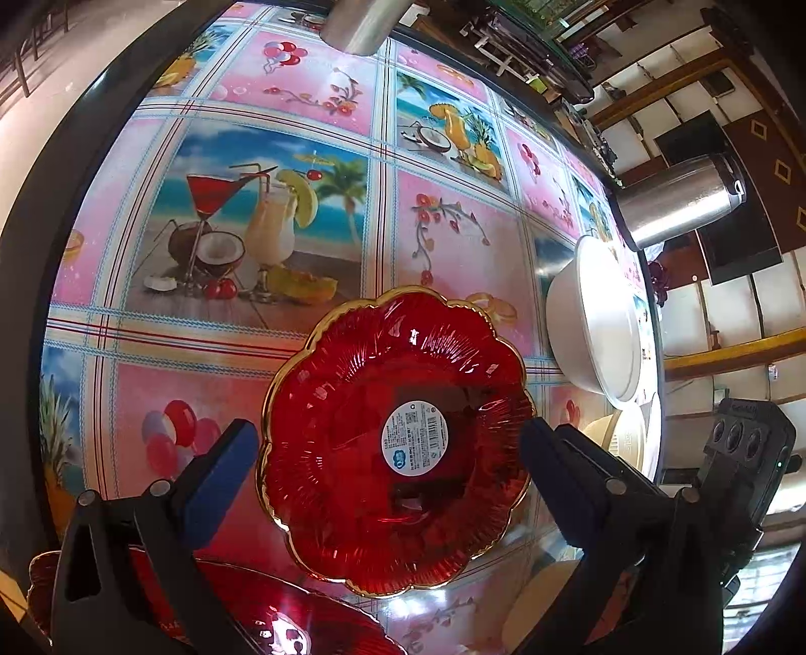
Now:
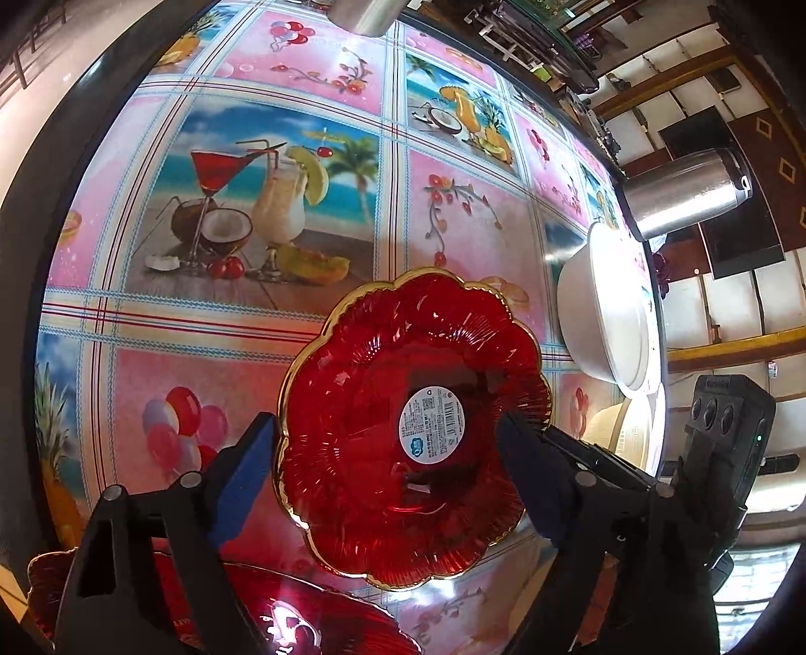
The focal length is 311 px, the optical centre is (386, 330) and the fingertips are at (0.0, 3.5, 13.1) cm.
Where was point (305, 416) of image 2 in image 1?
[287, 426]
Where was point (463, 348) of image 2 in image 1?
[446, 364]
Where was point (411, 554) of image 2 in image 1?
[392, 562]
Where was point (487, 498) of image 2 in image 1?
[470, 510]
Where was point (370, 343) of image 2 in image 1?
[354, 358]
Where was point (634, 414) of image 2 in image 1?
[625, 425]
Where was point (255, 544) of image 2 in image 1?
[246, 548]
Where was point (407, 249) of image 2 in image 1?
[394, 269]
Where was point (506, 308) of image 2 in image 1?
[489, 325]
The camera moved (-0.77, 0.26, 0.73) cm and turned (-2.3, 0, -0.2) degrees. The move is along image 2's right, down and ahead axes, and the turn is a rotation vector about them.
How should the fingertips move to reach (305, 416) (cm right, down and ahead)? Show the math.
Match in image 1: (287, 426)
Lens distortion: too large to triangulate
Depth ≈ 11.8 cm
Right of the camera ≈ -3.3 cm
Down from the camera ≈ 3.5 cm
Offset = (right, down, depth) - fingertips = (-3.3, 3.5, 11.8) - (0.0, 3.5, 13.1) = (-3.3, 0.0, -1.3) cm
Between the fingers? maybe
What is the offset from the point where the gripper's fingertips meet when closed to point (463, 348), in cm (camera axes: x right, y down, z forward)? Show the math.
Match in image 1: (446, 364)
Lens distortion: small
Corrected for the turn = (446, 364) rotated by (2.3, 0, 0.2) degrees = (446, 352)
Shift in x = 446 - 463 = -17 px
Pixels from centre = 446 - 386 = 60 px
Depth = (focal length * move right - pixels from centre * move ahead) / shift = (311 * (-0.77) - 60 * 0.73) / (-17) = (-239.47 - 43.8) / (-17) = -283.27 / (-17) = 16.7 cm
Right of the camera = (x - centre x) * depth / focal length = (463 - 386) * 16.7 / 311 = 4.1 cm
Down from the camera = (y - centre y) * depth / focal length = (348 - 330) * 16.7 / 311 = 1.0 cm
Offset = (right, down, depth) - fingertips = (4.1, 1.0, 16.7) - (0.0, 3.5, 13.1) = (4.1, -2.5, 3.6) cm
Between the fingers? no
